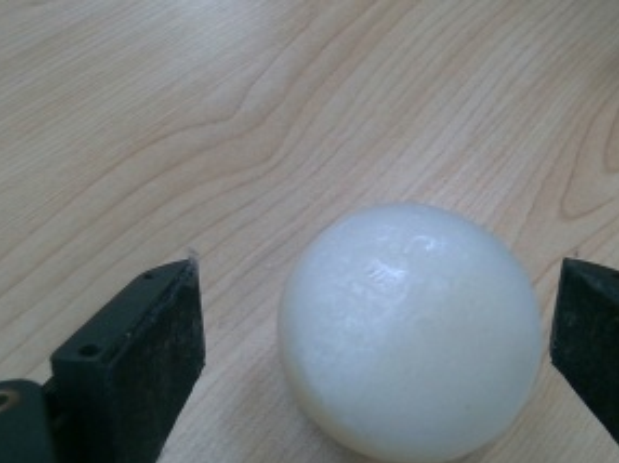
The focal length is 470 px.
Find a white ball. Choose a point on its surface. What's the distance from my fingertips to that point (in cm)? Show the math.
Where the fingertips would meet: pixel (369, 291), depth ~ 11.4 cm
White ball: pixel (410, 338), depth ~ 10.6 cm
Ahead = object depth - fingertip depth = 10.6 - 11.4 = -0.8 cm
Right of the fingertips ~ 0.9 cm
Down from the fingertips ~ 1.0 cm
Straight-line distance = sqrt(ahead**2 + right**2 + down**2) = sqrt((-0.8)**2 + 0.9**2 + 1.0**2) = 1.6 cm
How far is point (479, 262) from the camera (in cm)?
11.3
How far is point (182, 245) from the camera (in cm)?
15.7
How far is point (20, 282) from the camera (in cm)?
15.1
